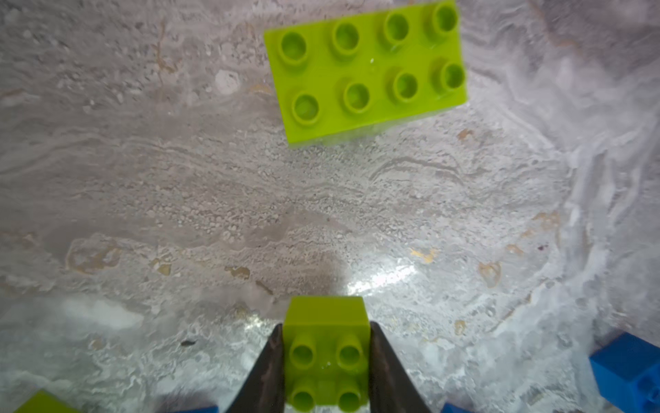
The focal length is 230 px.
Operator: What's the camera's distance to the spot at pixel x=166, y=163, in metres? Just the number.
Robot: 0.104
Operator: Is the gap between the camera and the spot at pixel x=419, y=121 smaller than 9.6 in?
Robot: yep
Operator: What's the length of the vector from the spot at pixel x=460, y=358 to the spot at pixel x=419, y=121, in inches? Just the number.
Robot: 5.2
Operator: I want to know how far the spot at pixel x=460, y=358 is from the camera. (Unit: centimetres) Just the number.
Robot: 13.8
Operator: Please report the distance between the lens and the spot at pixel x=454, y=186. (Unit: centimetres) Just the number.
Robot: 12.5
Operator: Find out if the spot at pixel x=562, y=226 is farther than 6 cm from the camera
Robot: yep
